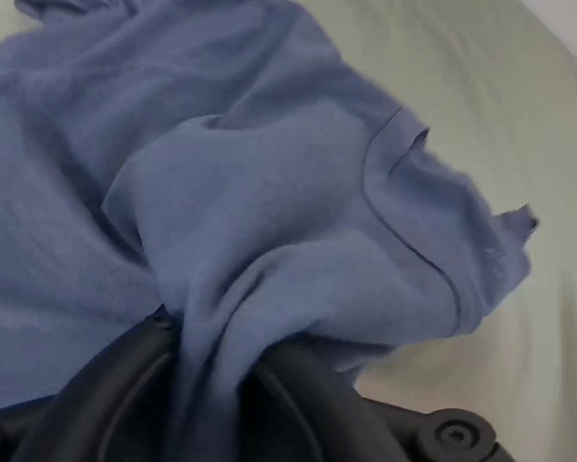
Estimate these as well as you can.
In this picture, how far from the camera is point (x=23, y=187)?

9.4 centimeters

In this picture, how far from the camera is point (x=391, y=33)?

26.3 centimeters

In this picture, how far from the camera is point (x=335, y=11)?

24.4 centimeters

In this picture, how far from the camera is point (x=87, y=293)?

9.9 centimeters

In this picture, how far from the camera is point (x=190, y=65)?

15.0 centimeters

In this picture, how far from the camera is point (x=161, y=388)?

7.9 centimeters

